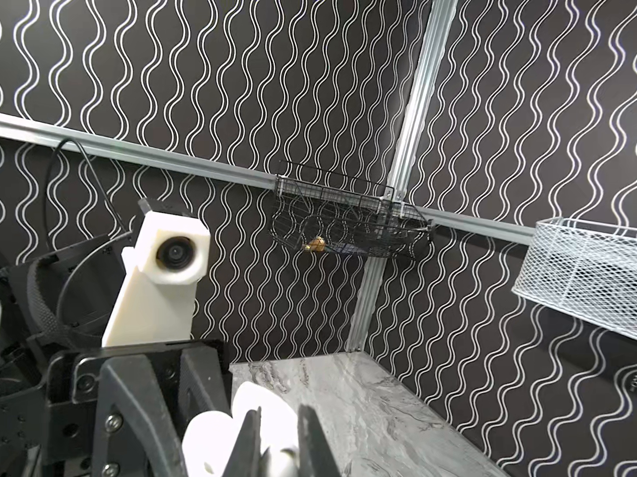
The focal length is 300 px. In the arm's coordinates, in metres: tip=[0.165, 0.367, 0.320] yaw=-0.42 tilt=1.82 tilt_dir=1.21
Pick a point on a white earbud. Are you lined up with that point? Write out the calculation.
White earbud: at (281, 472)
Where the gripper would land, going straight down: (269, 452)
Offset right in the image ≈ 0.004 m
Offset up in the image ≈ -0.005 m
Image right, in the arm's axes = (cos(yaw), sin(yaw)) = (cos(-0.42), sin(-0.42)) = (0.913, -0.408)
Image up, in the arm's axes = (-sin(yaw), cos(yaw)) = (0.408, 0.913)
Move = offset right × image right + offset up × image up = 0.004 × (0.913, -0.408) + (-0.005) × (0.408, 0.913) = (0.002, -0.006) m
Goal = tip + move = (0.165, 0.367) + (0.002, -0.006) = (0.167, 0.361) m
Distance to move = √(0.002² + (-0.006)²) = 0.006 m
Lined up (within 0.02 m)? 0.006 < 0.02, so yes
